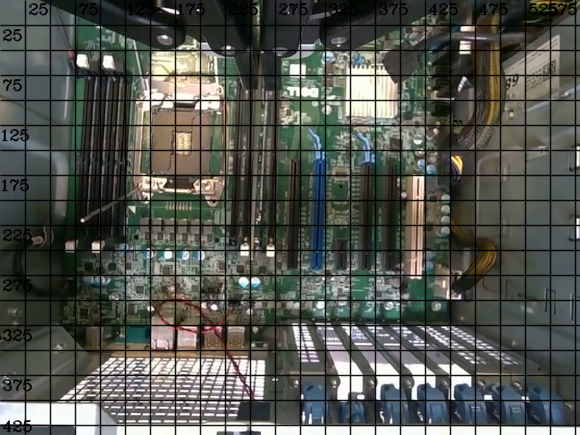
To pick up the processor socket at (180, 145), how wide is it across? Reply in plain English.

About 7.8 centimeters across.

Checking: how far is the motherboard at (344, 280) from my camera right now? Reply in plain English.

It's 30.4 centimeters away.

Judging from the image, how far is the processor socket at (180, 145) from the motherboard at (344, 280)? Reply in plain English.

About 17.9 centimeters.

